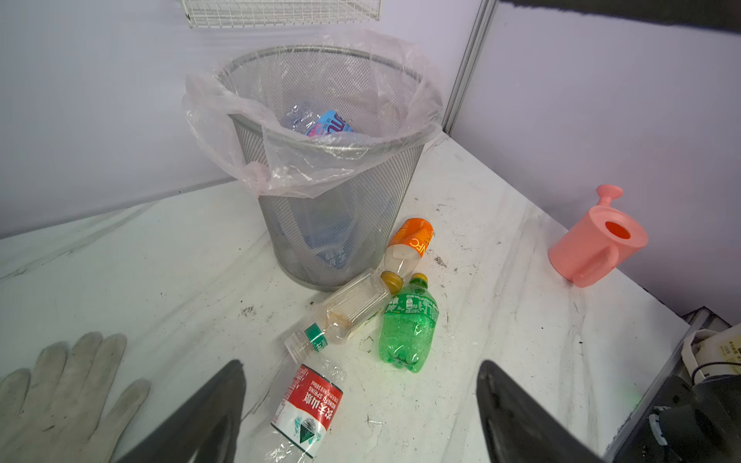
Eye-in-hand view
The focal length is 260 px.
Q1. In this image, is the green bottle near (410, 319) less than 620mm from the tips of the fingers? True or false?
A1. True.

Q2. What left/right and up/down correction puts the red label near (312, 394) dead ahead of the jaws?
A2. 56mm left and 207mm down.

Q3. How far ahead of the fingertips, in the direction they point, is the red label near (312, 394)?
A3. 127mm along the approach axis.

